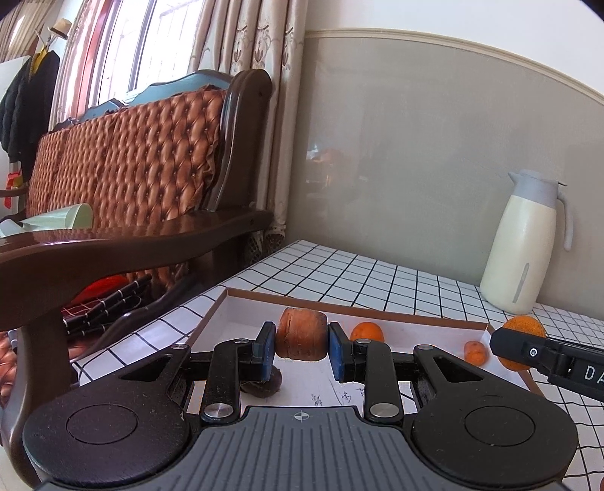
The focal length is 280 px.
Question: what is distance of the small oranges at (474, 352) to the camera
Answer: 27.7 centimetres

Question: Please report the distance between the lens and the spot at pixel (417, 318).
Answer: 30.2 centimetres

Question: Calculate the distance from the small oranges at (474, 352) to the tray at (377, 315).
Answer: 13.2 centimetres

Question: Less than 100 centimetres from the camera: is that where the spot at pixel (463, 218) is?
Answer: yes

Question: How far does the brown fruit at (301, 334) lie from the point of view of this shot?
Answer: 13.2 centimetres

Question: Let me know the depth of the tray at (377, 315).
Answer: 30.4 centimetres

